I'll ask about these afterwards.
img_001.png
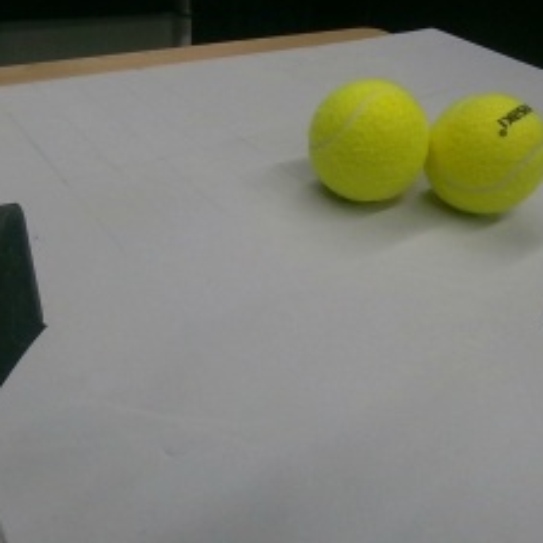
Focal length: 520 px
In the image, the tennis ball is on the right.
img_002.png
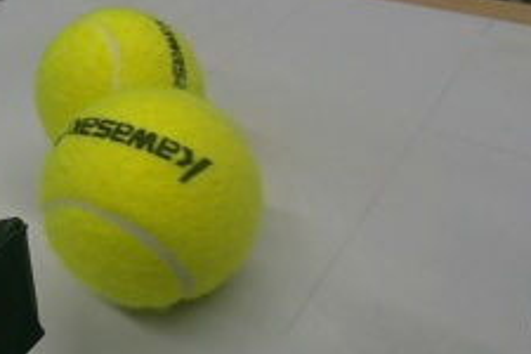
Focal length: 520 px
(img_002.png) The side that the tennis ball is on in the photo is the left.
